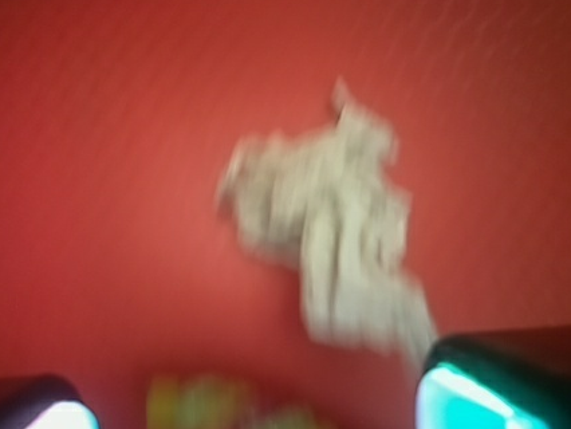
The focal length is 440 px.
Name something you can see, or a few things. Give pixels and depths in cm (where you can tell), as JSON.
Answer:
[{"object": "paper", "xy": [329, 228]}, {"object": "tray", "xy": [60, 121], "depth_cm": 16.5}]

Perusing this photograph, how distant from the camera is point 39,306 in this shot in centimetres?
15.6

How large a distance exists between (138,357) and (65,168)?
0.076 meters

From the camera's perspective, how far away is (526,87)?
181 mm

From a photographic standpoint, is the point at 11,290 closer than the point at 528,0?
Yes

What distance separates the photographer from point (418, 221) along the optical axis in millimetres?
171

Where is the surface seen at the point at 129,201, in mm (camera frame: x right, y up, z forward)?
(-58, 5, 163)

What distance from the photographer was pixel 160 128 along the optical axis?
168 mm

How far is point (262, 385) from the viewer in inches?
6.24

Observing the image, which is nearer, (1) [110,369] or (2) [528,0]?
(1) [110,369]

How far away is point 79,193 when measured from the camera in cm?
16.2

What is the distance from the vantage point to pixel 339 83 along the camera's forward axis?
0.574ft

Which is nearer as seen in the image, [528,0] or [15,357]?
[15,357]

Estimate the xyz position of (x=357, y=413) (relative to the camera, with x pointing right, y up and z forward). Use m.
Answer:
(0.027, -0.074, 0.160)

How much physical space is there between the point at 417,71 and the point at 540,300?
0.334 ft

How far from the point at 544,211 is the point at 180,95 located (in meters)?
0.149

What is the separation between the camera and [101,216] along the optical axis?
0.162 m

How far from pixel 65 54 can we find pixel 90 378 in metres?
0.124
